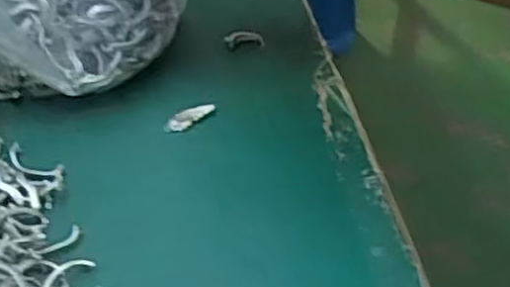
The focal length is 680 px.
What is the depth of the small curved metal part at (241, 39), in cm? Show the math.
Edge pixels: (223, 41), (263, 38)
Physical size ≈ 2.4 cm
Size in pixels = sqrt((263 - 223)^2 + (41 - 38)^2) = 40 px
Distance from the camera = focal length * physical size / size in pixels = 680 * 2.4 / 40 = 40.8 cm
